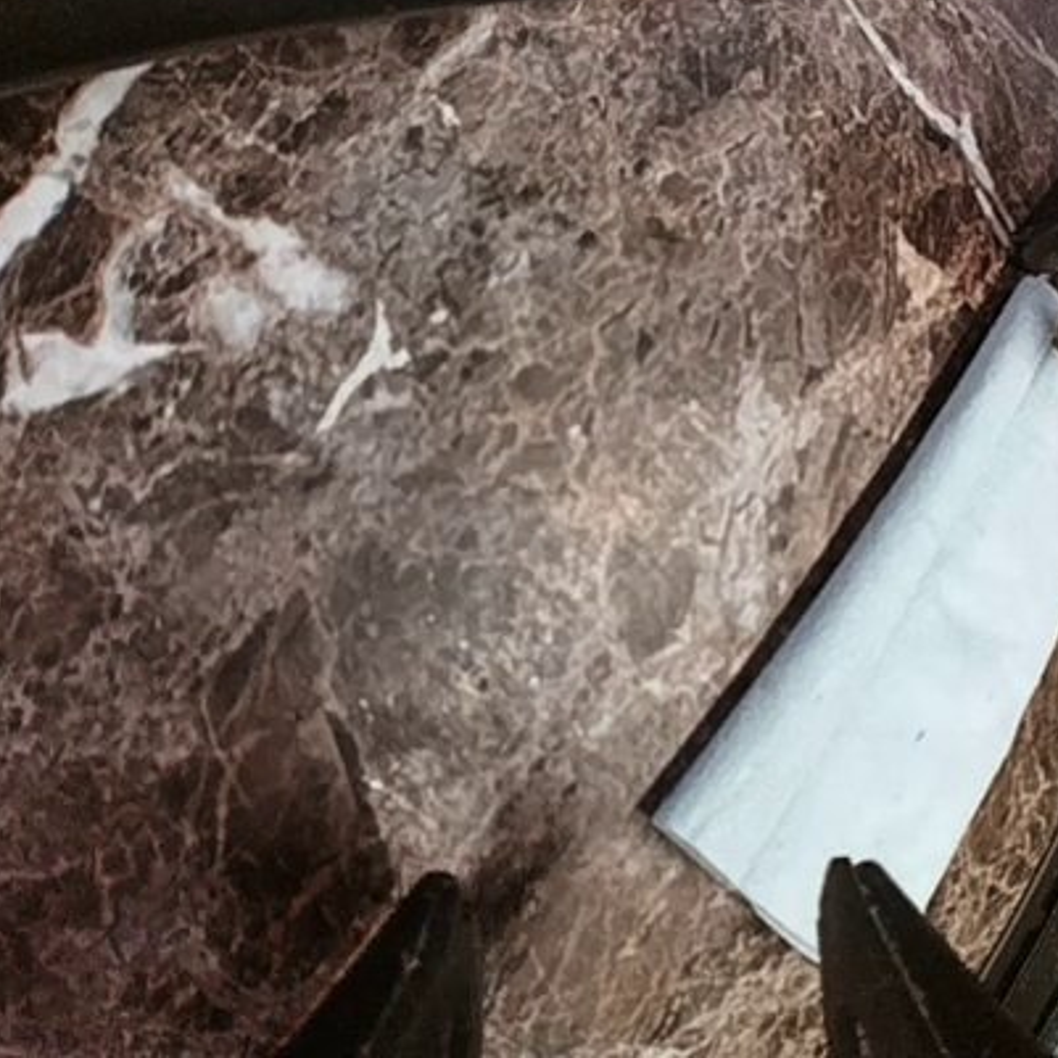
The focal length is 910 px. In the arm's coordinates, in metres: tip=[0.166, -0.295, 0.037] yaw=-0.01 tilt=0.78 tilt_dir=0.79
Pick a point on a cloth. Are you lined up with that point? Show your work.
Cloth: at (919, 637)
Spot straight below the gripper: (538, 844)
Offset right in the image ≈ 0.074 m
Offset up in the image ≈ 0.023 m
Image right, in the arm's axes = (cos(yaw), sin(yaw)) = (cos(-0.01), sin(-0.01)) = (1.000, -0.010)
Image up, in the arm's axes = (-sin(yaw), cos(yaw)) = (0.010, 1.000)
Move = offset right × image right + offset up × image up = 0.074 × (1.000, -0.010) + 0.023 × (0.010, 1.000) = (0.074, 0.022) m
Target = tip + move = (0.166, -0.295) + (0.074, 0.022) = (0.240, -0.273) m
Distance to move = √(0.074² + 0.022²) = 0.077 m
Lined up (within 0.02 m)? 0.077 ≥ 0.02, so no
